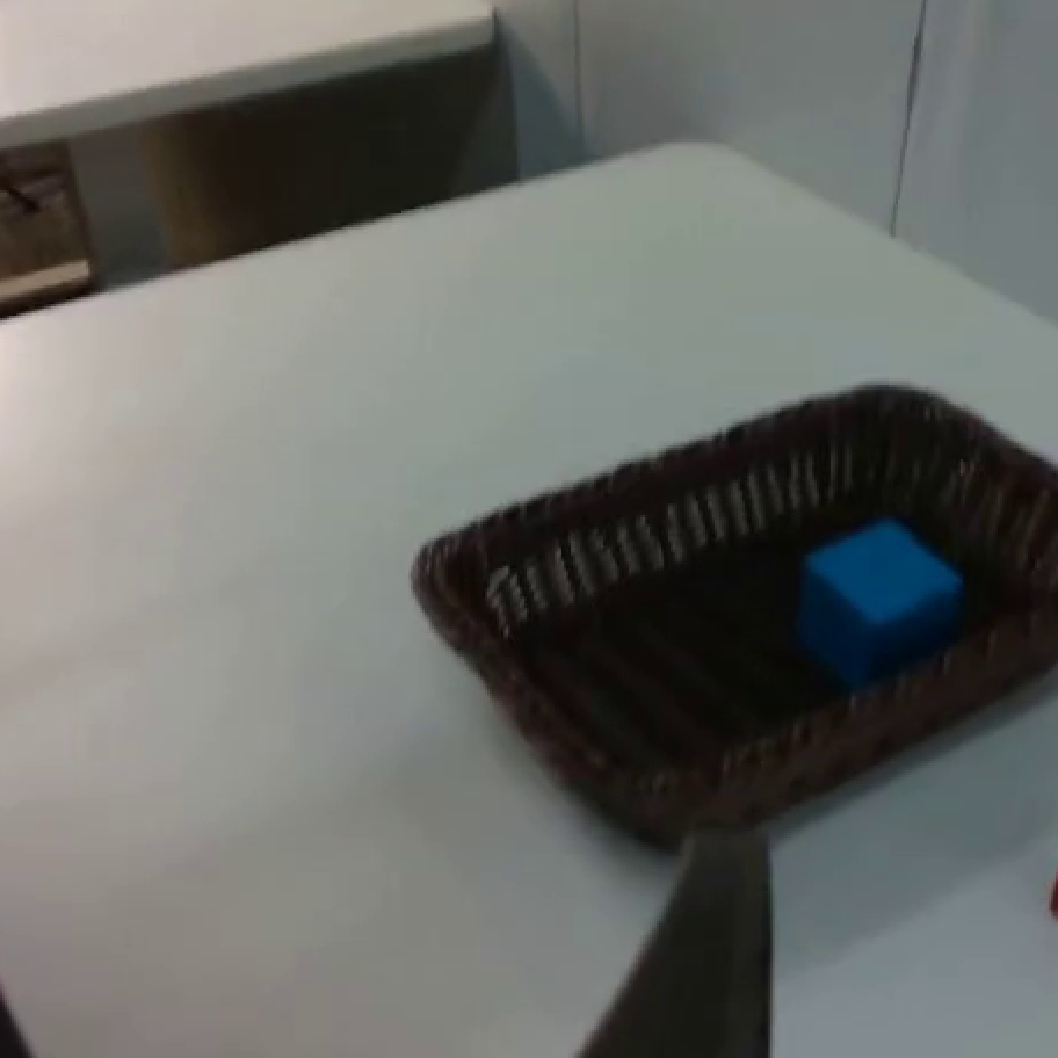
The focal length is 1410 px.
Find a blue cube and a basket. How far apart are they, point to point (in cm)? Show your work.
Blue cube: pixel (880, 599), depth ≈ 59.0 cm
Basket: pixel (618, 606), depth ≈ 66.0 cm
Offset in the image plane ≈ 11.4 cm
Depth offset = 66.0 - 59.0 = 7.0 cm
Distance = √(offset in the image plane² + depth offset²) = √(11.4² + 7.0²) = 13.4 cm
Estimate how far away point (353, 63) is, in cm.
125.4
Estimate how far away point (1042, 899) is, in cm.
55.3
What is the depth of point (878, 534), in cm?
62.4
